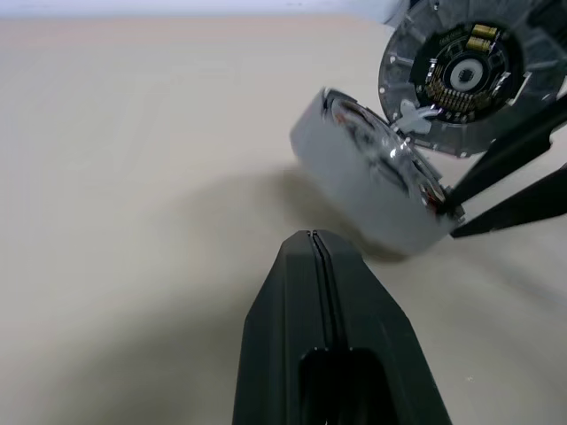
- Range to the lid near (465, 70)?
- 14.7 cm
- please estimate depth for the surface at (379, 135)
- 14.8 cm
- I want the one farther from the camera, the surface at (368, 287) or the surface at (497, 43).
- the surface at (497, 43)
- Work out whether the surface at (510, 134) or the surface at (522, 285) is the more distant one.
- the surface at (522, 285)
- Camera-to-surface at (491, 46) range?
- 13.9 cm
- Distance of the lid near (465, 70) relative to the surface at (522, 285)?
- 11.0 cm
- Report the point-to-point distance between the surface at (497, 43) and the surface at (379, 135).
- 5.7 cm
